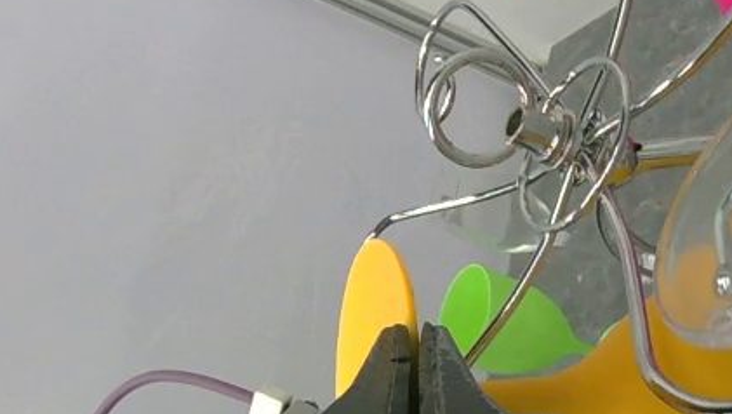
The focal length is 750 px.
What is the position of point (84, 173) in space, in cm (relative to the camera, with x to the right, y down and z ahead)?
(-29.3, -3.4, 81.4)

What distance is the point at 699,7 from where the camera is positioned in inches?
28.04

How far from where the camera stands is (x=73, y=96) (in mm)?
826

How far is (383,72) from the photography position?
96.9 centimetres

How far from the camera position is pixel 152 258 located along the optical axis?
0.821 metres

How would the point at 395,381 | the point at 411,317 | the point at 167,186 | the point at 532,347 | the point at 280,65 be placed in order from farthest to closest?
the point at 280,65 → the point at 167,186 → the point at 532,347 → the point at 411,317 → the point at 395,381

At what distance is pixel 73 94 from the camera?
82.6 centimetres

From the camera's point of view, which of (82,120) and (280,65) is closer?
(82,120)

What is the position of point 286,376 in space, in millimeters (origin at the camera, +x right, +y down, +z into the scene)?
(-89, 192, 846)

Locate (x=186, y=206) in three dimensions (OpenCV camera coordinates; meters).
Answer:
(-0.195, 0.000, 0.845)

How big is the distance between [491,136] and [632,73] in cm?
26.3

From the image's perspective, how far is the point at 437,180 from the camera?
966mm

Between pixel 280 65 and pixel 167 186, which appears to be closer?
pixel 167 186

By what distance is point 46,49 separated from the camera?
0.827 meters

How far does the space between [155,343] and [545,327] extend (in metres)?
0.426

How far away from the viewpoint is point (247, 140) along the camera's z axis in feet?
2.905

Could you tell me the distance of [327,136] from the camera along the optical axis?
92.3cm

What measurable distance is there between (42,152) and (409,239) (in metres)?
0.419

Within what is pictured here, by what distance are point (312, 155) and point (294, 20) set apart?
170 millimetres

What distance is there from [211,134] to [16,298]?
0.265 metres

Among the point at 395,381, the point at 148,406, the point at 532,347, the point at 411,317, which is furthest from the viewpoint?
the point at 148,406

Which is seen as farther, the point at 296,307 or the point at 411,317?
the point at 296,307

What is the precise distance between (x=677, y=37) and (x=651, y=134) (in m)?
0.102
